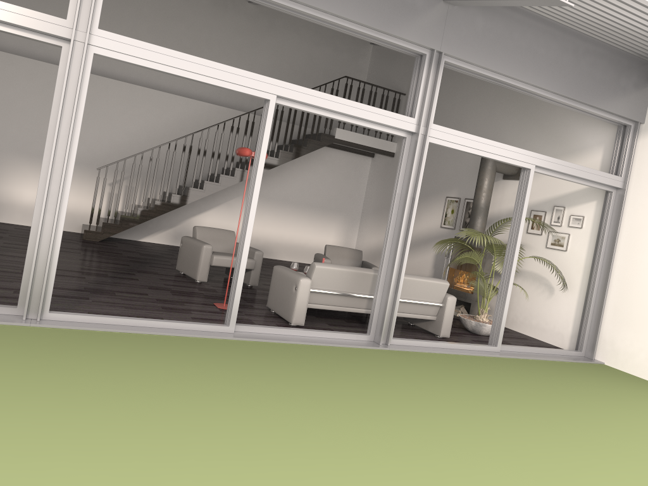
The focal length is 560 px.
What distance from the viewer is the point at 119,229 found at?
10072mm

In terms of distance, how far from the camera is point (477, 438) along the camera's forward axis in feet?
11.9

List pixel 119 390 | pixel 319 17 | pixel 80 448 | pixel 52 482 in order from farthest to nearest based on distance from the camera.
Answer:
pixel 319 17 > pixel 119 390 > pixel 80 448 > pixel 52 482

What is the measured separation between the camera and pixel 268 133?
5.07m

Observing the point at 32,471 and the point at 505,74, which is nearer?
the point at 32,471

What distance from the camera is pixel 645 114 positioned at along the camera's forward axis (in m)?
7.06

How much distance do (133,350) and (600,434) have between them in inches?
139

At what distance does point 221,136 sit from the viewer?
10.7 meters

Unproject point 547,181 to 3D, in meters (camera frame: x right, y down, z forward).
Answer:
(3.32, -0.60, 8.34)

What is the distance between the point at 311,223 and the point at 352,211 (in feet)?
3.54

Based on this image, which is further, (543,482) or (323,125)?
(323,125)

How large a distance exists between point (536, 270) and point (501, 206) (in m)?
1.31

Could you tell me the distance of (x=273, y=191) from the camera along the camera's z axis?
12.3 meters

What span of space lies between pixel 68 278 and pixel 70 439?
13.2 feet

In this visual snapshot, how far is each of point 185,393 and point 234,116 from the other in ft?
29.3

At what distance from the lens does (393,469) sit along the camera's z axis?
295cm

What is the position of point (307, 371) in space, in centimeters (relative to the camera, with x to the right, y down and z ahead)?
(-13, 118, 443)

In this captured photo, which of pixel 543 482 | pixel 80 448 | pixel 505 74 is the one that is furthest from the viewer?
pixel 505 74

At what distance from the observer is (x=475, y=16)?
19.1ft

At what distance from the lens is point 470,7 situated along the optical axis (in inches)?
228

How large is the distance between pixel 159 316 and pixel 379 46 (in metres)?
10.3

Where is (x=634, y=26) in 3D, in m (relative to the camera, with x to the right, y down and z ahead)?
(3.02, -1.89, 5.45)

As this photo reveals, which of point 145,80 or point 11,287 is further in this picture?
point 145,80
